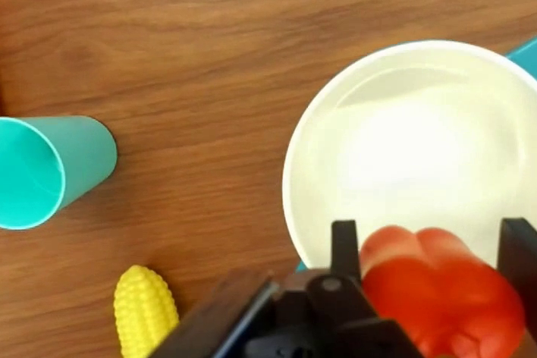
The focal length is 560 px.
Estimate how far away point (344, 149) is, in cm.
28.8
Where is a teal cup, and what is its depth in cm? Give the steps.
Position in the image: (28, 160)
Endpoints: (34, 118), (36, 225)
Size in the image = √((36 − 34)² + (225 − 118)²) = 107 px
Real size ≈ 4.8 cm
Distance = focal length × real size ÷ size in the image = 560 × 4.8 ÷ 107 = 25.1 cm
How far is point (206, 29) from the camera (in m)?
0.28
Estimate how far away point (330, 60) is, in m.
0.28
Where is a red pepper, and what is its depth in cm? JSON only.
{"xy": [436, 289], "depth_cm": 14.6}
